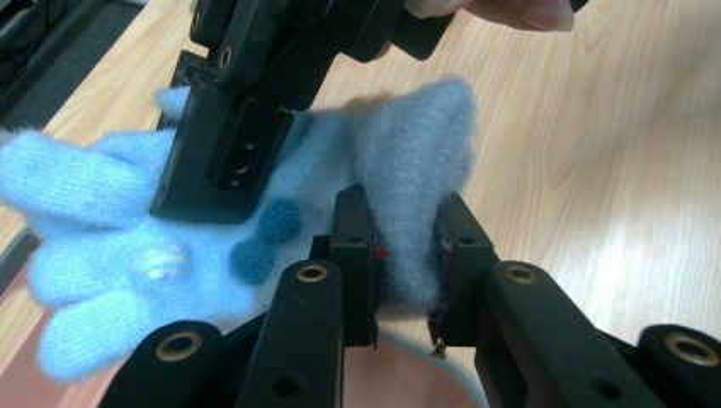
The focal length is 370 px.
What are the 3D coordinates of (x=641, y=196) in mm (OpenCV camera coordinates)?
(181, -5, 233)

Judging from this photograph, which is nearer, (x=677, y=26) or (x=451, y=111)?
(x=451, y=111)

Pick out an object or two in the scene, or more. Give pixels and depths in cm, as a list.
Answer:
- blue glove (128, 247): 10.2 cm

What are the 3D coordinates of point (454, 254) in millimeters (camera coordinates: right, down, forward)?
(20, 10, 76)

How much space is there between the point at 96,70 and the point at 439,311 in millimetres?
473

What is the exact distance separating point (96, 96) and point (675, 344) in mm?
479

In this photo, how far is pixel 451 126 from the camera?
9.5 centimetres

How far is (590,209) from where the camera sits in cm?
23.6

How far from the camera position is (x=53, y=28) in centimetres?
162.6

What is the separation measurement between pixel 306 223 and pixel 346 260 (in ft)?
0.11

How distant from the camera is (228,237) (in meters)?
0.12

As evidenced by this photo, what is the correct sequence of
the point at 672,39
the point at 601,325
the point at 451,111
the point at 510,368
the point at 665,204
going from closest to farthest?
the point at 510,368 < the point at 451,111 < the point at 601,325 < the point at 665,204 < the point at 672,39

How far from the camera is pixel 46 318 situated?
227mm

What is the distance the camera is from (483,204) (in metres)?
0.25

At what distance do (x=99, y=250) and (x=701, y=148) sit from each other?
1.080 feet

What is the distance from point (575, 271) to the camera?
0.729 ft

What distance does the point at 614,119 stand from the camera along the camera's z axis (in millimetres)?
259

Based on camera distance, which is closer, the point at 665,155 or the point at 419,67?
the point at 665,155
